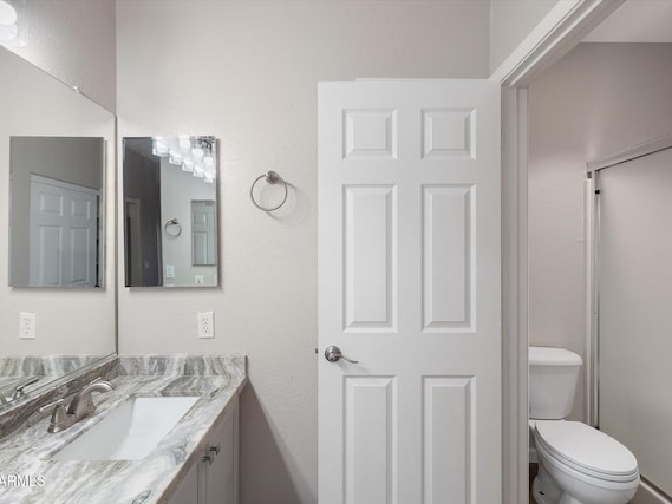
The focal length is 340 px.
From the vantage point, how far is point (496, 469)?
4.58ft

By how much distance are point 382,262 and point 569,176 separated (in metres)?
1.64

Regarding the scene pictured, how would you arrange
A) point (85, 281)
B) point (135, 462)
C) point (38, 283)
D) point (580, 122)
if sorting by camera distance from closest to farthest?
point (135, 462)
point (38, 283)
point (85, 281)
point (580, 122)

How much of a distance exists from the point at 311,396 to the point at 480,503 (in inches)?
32.3

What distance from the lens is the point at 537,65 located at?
4.15 feet

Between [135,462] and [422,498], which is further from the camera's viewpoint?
[422,498]

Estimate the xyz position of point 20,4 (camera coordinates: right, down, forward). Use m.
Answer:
(-1.07, -0.84, 1.15)

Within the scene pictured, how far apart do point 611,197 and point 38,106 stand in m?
2.97

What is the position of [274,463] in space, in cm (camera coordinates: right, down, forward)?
(-29, 99, 159)

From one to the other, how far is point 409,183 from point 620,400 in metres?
2.08

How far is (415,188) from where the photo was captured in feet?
4.59

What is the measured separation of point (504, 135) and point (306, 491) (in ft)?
6.08

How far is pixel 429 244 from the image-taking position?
55.3 inches

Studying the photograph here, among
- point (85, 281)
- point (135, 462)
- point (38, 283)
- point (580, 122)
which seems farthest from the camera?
point (580, 122)

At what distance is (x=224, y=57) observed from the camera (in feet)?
5.19

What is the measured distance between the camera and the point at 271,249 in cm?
160

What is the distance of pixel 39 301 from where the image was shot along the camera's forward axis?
3.99 ft

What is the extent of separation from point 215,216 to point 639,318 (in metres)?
2.52

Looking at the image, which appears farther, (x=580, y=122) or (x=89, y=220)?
(x=580, y=122)

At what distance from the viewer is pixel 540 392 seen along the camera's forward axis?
2000 millimetres

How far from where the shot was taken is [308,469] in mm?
1595

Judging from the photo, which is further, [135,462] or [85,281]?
[85,281]

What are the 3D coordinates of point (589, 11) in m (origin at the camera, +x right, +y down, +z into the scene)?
(0.74, -0.70, 0.98)
